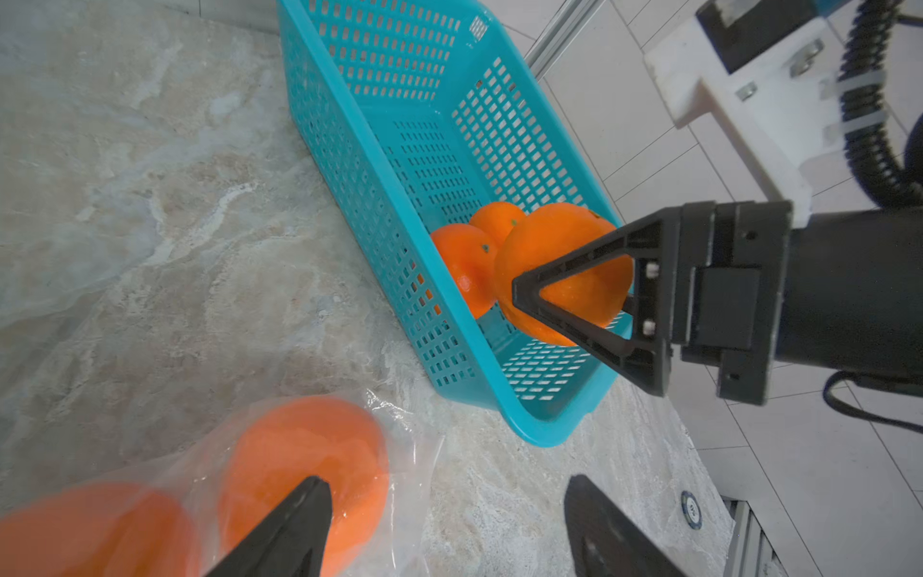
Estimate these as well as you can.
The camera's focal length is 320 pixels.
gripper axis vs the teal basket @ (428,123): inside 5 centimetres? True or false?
False.

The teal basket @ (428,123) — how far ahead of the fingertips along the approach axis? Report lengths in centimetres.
37.5 centimetres.

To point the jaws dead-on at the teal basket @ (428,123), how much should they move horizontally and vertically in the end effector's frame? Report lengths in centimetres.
Left: 2.8 centimetres / up: 8.9 centimetres.

